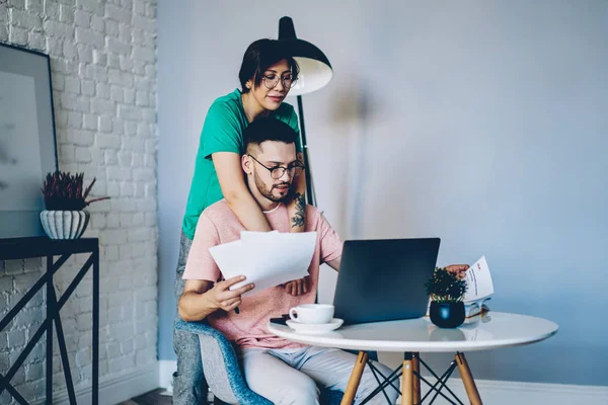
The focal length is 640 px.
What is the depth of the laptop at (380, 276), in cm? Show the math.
Endpoints: (337, 275), (432, 275)
True size ≈ 24.4 cm
Size in the image = 432 − 337 = 95 px
Distance = focal length × true size / size in the image = 640 × 24.4 / 95 = 164.4 cm
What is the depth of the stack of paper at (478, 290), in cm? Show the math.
Endpoints: (478, 259), (478, 314)
True size ≈ 15.9 cm
Size in the image = 314 − 259 = 55 px
Distance = focal length × true size / size in the image = 640 × 15.9 / 55 = 185.0 cm
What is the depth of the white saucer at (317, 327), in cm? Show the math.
Endpoints: (286, 323), (343, 322)
True size ≈ 13.5 cm
Size in the image = √((343 − 286)² + (323 − 322)²) = 57 px
Distance = focal length × true size / size in the image = 640 × 13.5 / 57 = 151.6 cm
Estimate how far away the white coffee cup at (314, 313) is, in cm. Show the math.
Endpoints: (288, 313), (333, 313)
True size ≈ 10.8 cm
Size in the image = 333 − 288 = 45 px
Distance = focal length × true size / size in the image = 640 × 10.8 / 45 = 153.6 cm
